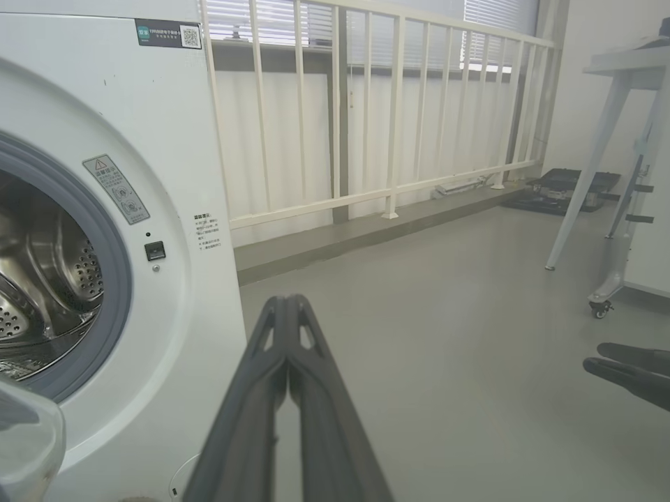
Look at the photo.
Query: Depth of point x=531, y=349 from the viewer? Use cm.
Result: Roughly 95.3 cm.
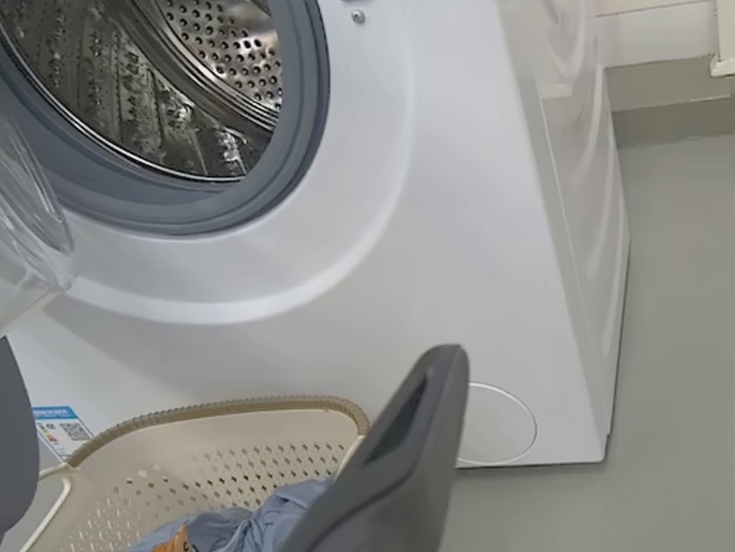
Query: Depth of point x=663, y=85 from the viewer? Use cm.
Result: Roughly 114.2 cm.
